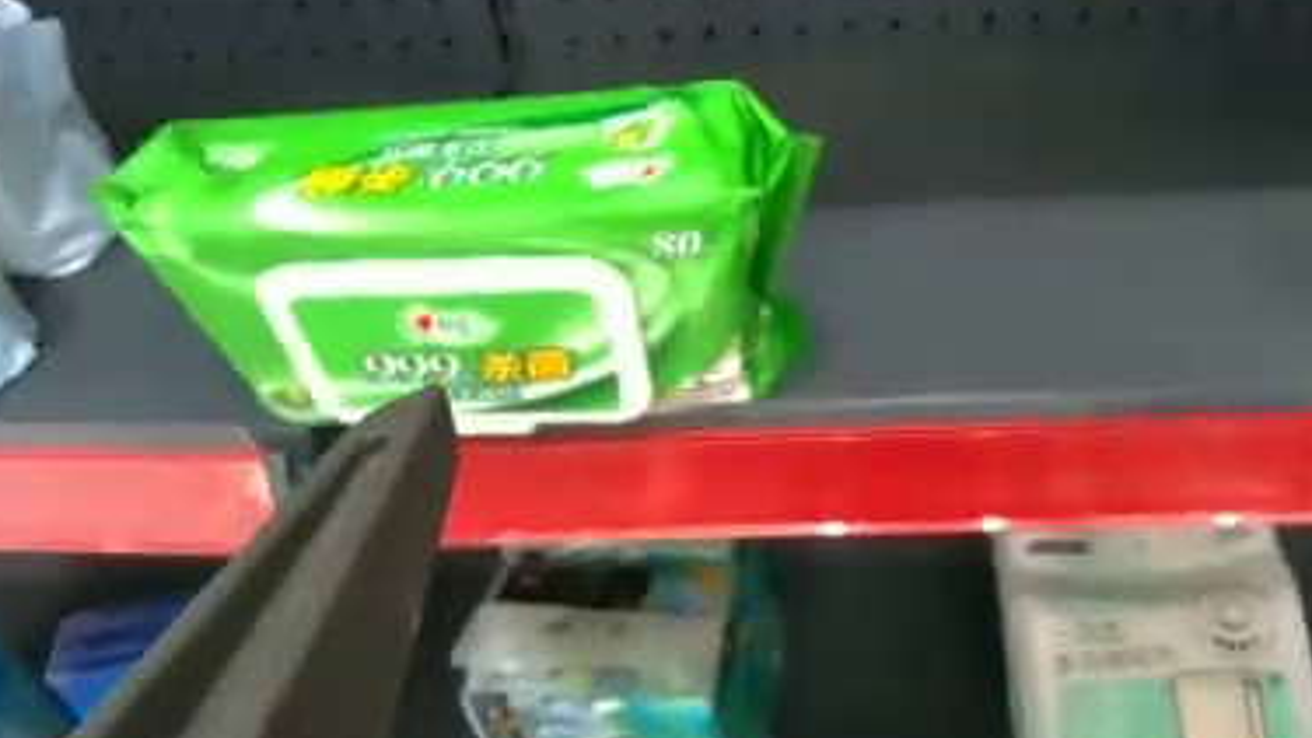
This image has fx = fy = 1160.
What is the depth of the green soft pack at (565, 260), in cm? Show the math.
Actual size ≈ 18.9 cm
Edge pixels: (176, 291), (787, 243)
Apparent size = √((787 - 176)² + (291 - 243)²) = 613 px
Depth = focal length · actual size / apparent size = 1160 · 18.9 / 613 = 35.8 cm
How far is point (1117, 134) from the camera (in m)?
0.531
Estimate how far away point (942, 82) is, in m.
0.581
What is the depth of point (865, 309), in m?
0.439
